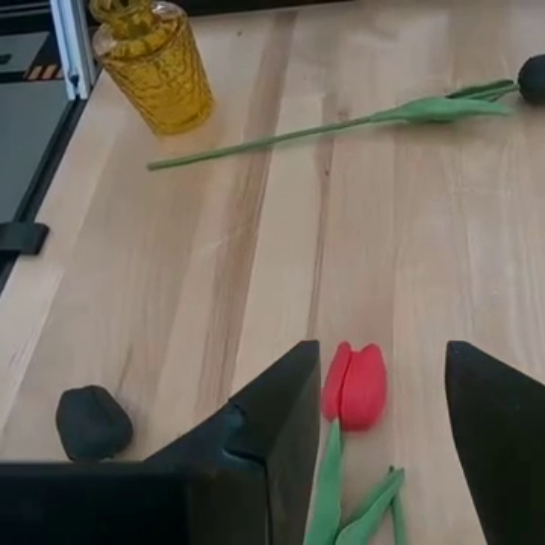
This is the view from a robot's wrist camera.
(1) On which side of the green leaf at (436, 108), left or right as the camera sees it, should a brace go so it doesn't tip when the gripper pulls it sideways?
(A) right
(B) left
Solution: B
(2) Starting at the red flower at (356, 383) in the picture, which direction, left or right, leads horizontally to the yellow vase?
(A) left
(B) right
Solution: A
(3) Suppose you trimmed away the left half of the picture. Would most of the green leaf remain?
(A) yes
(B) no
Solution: A
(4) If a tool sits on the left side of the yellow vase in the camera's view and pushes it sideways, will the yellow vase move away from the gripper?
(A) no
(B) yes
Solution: A
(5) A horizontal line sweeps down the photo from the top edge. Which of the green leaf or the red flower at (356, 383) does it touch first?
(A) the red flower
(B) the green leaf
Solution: B
